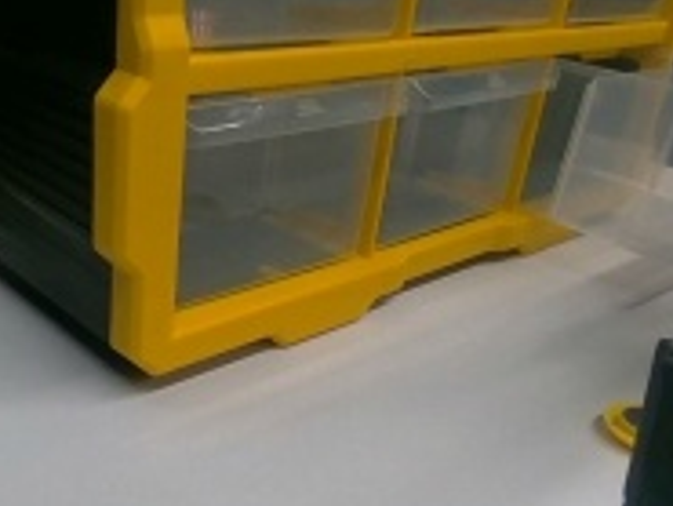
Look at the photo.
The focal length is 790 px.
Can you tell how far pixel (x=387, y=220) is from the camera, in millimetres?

383 millimeters

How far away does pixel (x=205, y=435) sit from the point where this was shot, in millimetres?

271 millimeters

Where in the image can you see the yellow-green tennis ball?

I don't see the yellow-green tennis ball anywhere in the frame.

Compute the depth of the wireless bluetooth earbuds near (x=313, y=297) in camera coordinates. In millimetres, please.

I can't tell, because I don't see any wireless bluetooth earbuds.

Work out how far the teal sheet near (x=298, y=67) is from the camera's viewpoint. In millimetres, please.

I don't see any teal sheet in this image.

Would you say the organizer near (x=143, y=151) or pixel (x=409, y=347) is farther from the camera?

Pixel (x=409, y=347)

